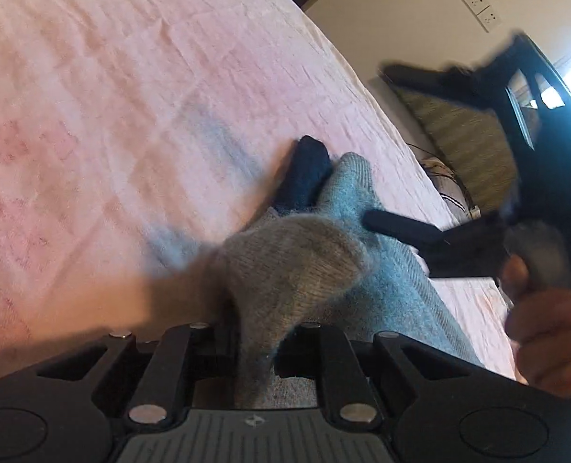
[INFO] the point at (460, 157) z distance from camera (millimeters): 1365
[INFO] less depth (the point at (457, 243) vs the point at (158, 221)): point at (158, 221)
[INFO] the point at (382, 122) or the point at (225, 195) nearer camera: point at (225, 195)
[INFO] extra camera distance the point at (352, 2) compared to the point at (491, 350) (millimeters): 625
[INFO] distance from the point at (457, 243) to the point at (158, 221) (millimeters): 176
